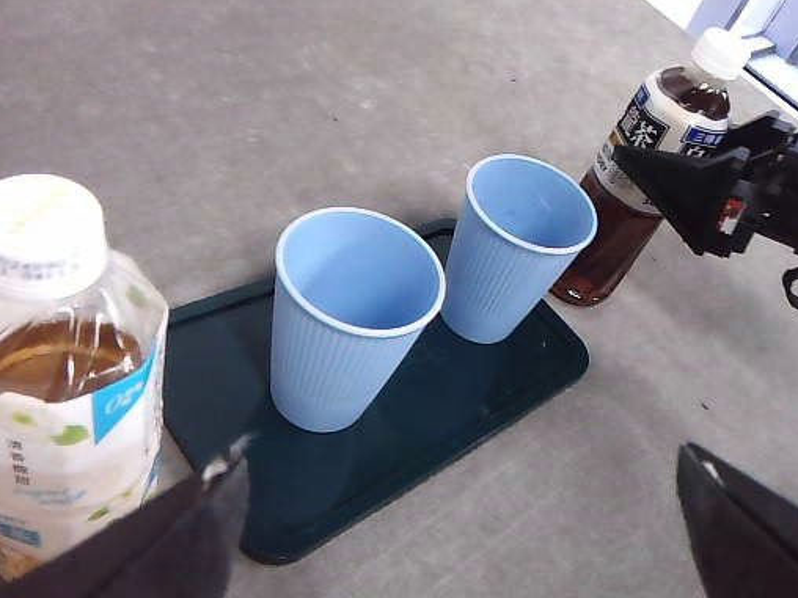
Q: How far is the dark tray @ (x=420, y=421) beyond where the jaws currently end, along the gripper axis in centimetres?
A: 27.1
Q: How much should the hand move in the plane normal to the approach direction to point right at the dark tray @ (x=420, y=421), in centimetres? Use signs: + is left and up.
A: +2.8, -14.9
